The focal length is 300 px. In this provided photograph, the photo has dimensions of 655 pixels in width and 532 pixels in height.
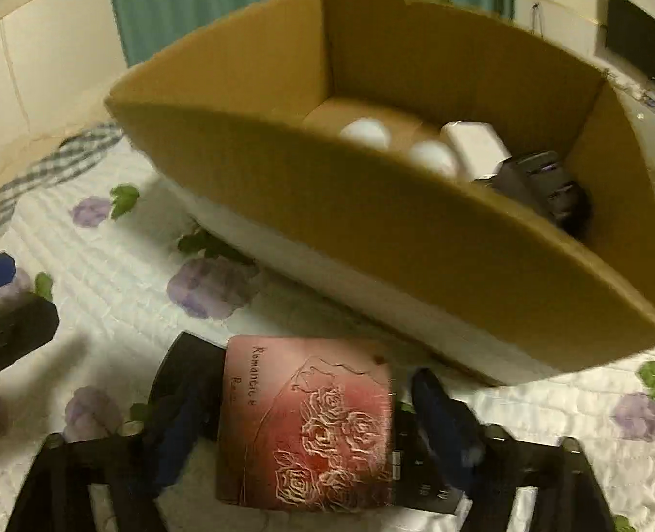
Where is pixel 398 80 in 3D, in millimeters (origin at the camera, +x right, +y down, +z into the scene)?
(58, -152, 205)

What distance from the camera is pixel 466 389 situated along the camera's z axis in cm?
12.4

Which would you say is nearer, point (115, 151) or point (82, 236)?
point (82, 236)

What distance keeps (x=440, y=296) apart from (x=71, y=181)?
1.098ft

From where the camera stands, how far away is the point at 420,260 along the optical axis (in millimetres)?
70

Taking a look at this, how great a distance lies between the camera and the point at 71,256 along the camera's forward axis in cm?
15.8

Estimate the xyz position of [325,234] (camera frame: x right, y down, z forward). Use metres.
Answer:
(-0.001, -0.009, 0.084)

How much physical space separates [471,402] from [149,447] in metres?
0.134

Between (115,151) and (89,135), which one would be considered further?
(89,135)

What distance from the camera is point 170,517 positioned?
83 mm

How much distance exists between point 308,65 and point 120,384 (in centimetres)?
25.4

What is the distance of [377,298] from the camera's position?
0.334 feet

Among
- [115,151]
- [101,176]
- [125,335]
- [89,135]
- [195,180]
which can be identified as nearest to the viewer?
[195,180]

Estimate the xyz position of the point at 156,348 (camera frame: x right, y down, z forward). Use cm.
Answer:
(-8.9, 4.2, 13.4)

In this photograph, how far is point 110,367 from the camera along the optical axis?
12.2 centimetres

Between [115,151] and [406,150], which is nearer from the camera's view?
[406,150]

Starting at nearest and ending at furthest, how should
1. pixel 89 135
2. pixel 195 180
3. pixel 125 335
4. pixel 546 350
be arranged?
pixel 546 350
pixel 195 180
pixel 125 335
pixel 89 135

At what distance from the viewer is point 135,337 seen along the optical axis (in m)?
0.136

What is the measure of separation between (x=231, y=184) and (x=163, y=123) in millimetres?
34

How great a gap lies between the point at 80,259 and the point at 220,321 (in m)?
0.124

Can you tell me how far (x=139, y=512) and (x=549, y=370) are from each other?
0.121 metres

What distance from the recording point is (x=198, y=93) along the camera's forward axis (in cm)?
14.0

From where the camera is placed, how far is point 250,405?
0.330ft
